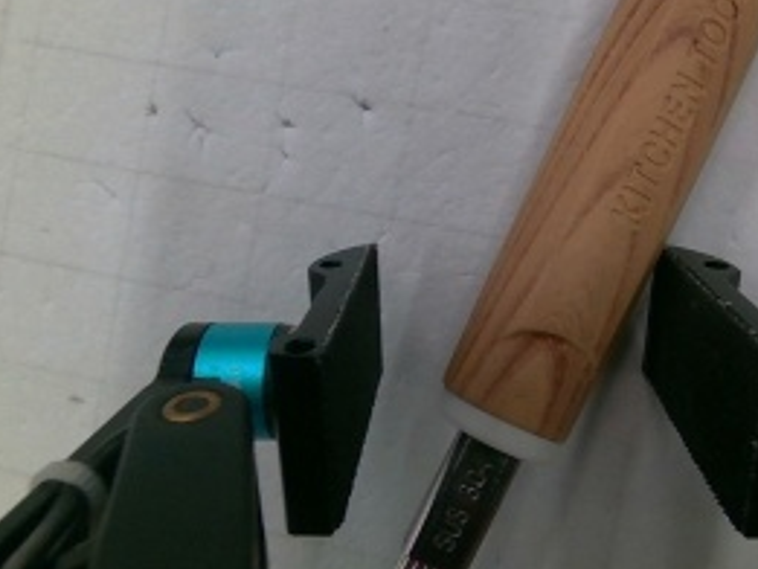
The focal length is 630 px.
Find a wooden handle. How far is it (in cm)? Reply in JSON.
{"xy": [683, 30], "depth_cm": 9.0}
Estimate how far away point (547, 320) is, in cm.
8.8
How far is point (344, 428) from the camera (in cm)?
7.7
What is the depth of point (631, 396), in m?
0.109
